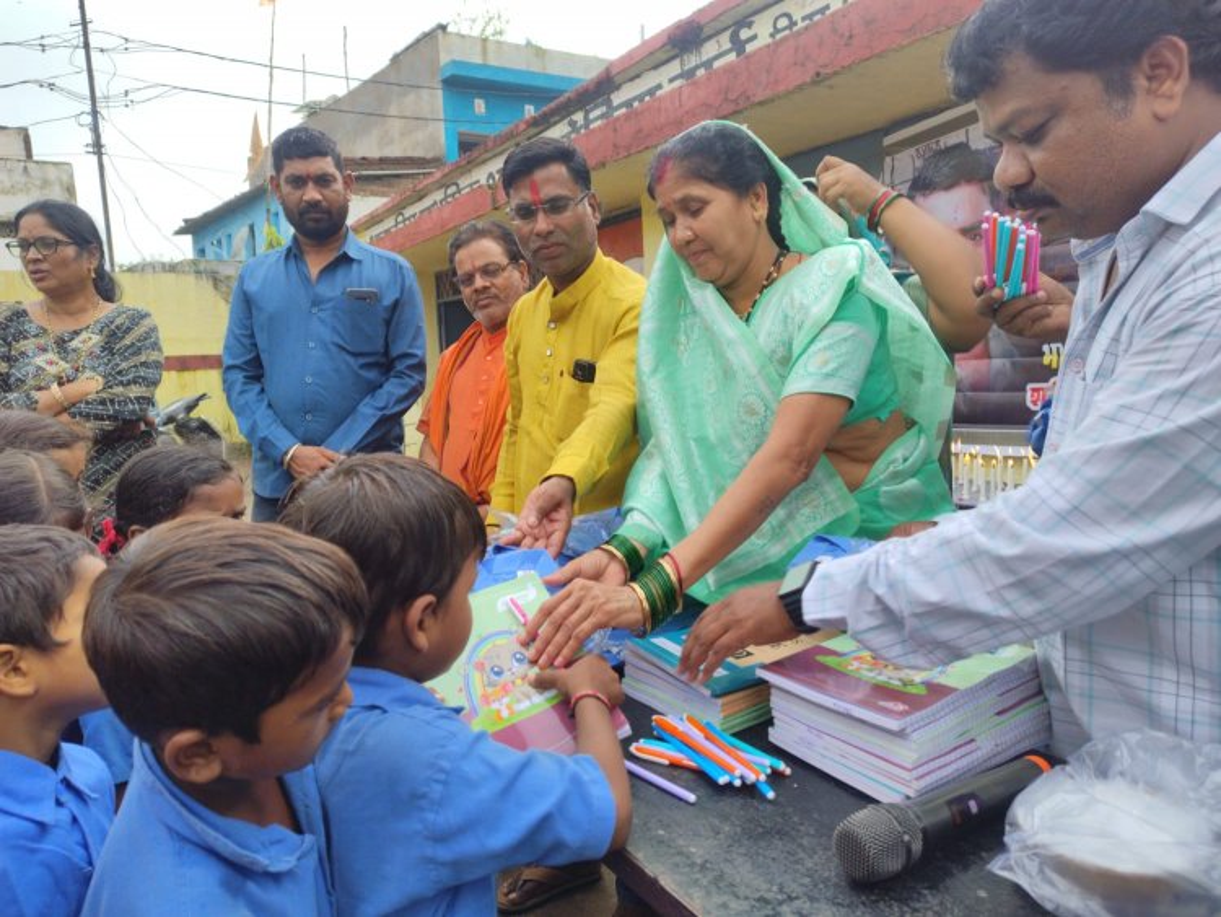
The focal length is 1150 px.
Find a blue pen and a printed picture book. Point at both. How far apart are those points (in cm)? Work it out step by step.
Blue pen: pixel (751, 750), depth ≈ 122.7 cm
Printed picture book: pixel (508, 675), depth ≈ 129.9 cm
Gap in the image plane ≈ 27.4 cm
Depth gap = 129.9 - 122.7 = 7.2 cm
Distance = √(gap in the image plane² + depth gap²) = √(27.4² + 7.2²) = 28.3 cm
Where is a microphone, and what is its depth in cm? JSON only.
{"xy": [927, 820], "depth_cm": 102.7}
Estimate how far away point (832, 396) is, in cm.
144.7
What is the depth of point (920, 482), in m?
1.598
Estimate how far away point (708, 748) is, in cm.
122.5
